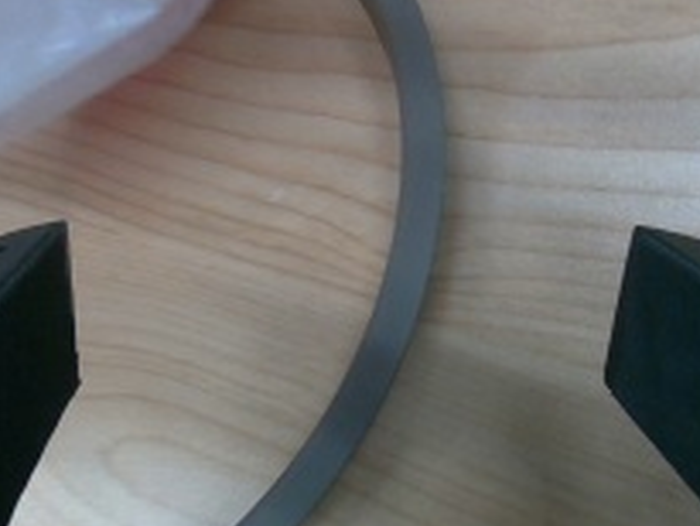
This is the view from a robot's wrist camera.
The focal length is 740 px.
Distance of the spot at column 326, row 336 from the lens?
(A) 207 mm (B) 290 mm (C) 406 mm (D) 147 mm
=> (D) 147 mm
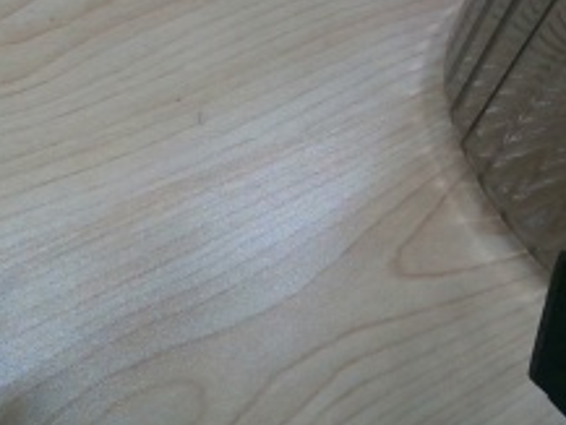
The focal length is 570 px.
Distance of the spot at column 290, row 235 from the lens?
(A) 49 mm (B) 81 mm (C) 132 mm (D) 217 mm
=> (C) 132 mm
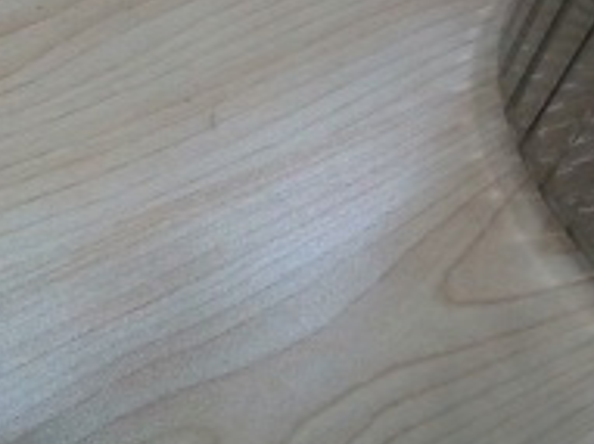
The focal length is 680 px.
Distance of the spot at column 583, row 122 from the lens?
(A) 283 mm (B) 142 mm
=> (B) 142 mm
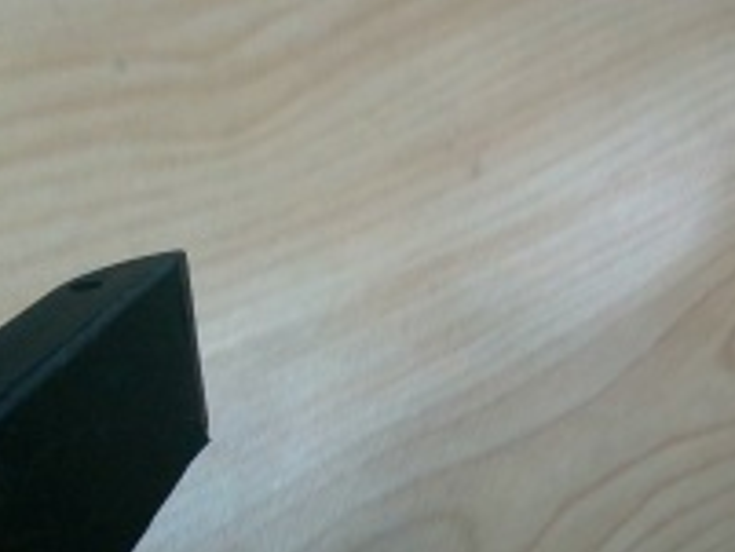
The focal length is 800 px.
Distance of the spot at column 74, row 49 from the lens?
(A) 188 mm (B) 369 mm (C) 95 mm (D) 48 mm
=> (A) 188 mm
